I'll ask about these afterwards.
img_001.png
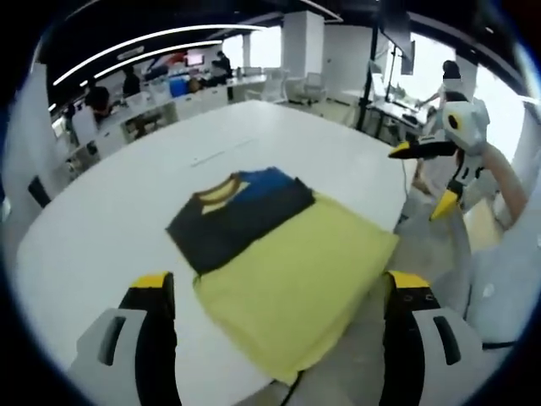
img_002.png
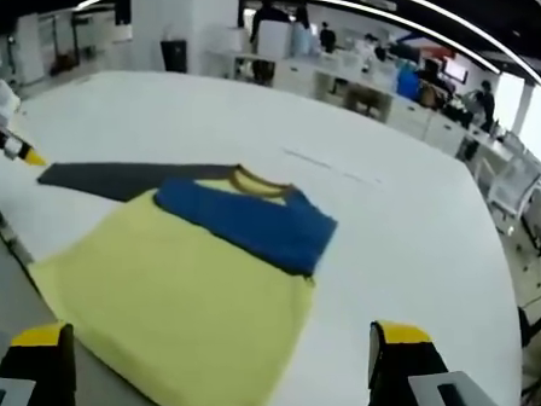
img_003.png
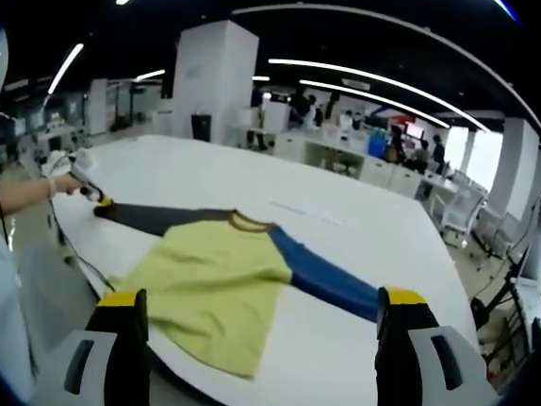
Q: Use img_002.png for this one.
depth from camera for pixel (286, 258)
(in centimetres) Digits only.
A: 37.0
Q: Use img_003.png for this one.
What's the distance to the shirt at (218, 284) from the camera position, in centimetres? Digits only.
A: 33.7
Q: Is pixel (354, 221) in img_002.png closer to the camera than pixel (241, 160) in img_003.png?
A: yes
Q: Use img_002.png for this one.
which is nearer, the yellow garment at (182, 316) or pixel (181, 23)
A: yellow garment at (182, 316)
